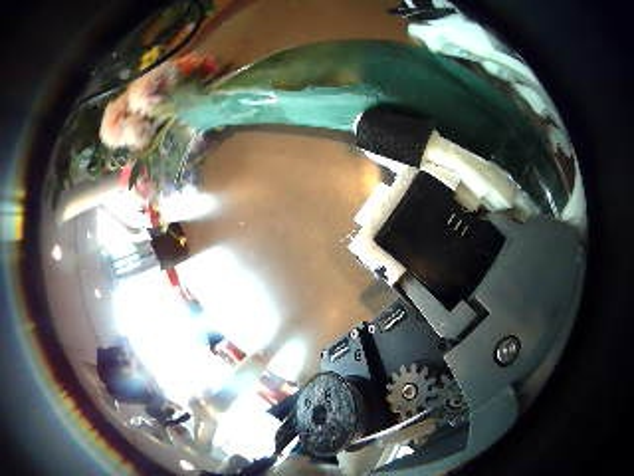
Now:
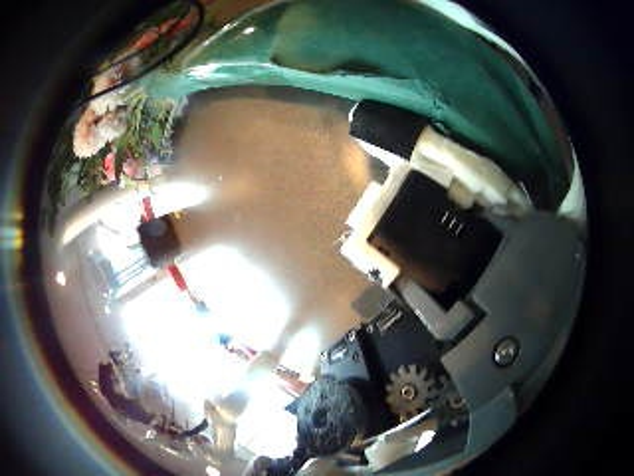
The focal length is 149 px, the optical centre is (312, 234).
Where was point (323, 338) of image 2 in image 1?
[307, 343]
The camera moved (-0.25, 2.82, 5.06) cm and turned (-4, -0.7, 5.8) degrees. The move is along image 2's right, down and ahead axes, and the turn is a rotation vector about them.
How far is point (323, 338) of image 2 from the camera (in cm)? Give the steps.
Same point in image 1: (307, 343)
Lens distortion: too large to triangulate
Depth by eye ≈ 13.6 cm
